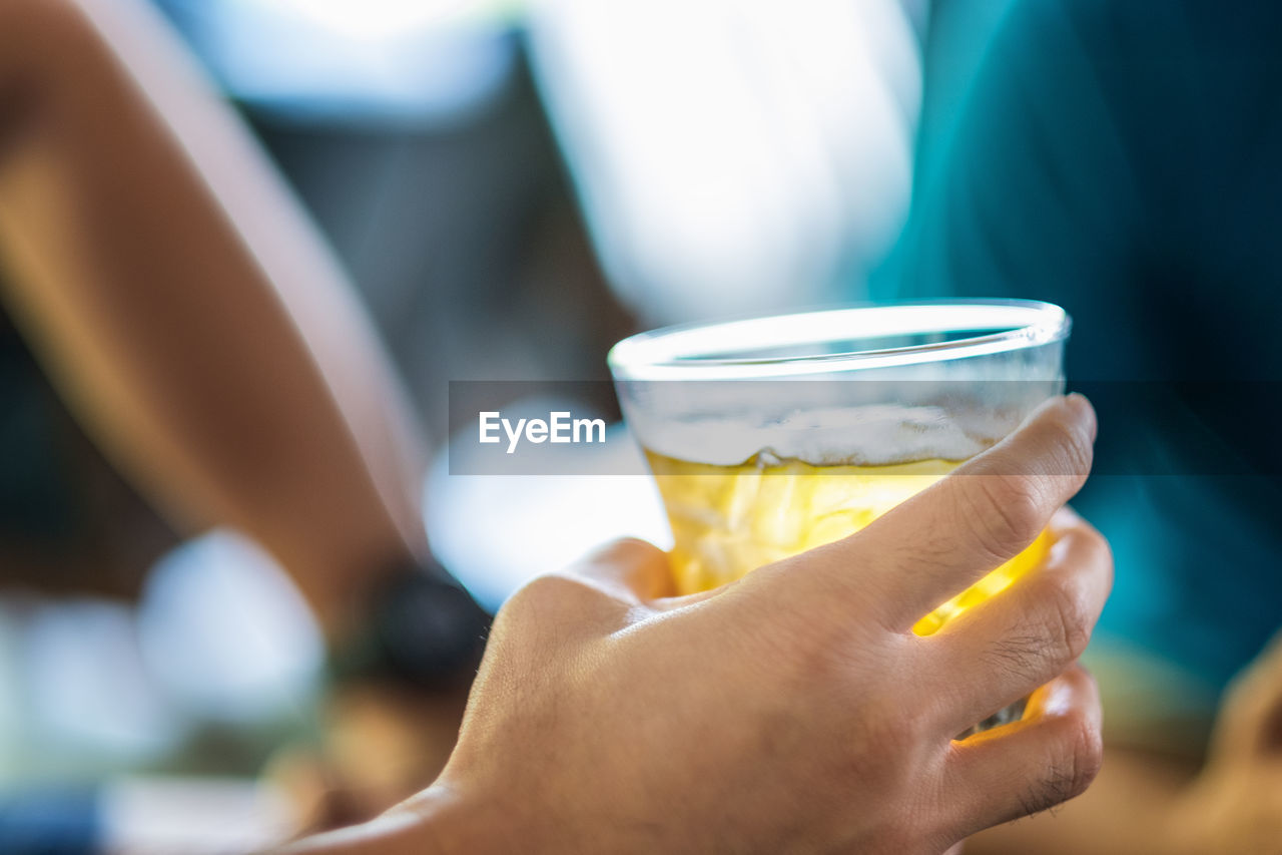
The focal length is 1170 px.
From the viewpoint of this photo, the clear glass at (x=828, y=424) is 197 millimeters away.
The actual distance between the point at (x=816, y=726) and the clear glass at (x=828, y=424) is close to 51 millimeters.
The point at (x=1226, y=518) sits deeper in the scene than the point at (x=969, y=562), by 112 millimeters.
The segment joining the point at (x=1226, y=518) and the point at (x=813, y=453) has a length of 146 millimeters.
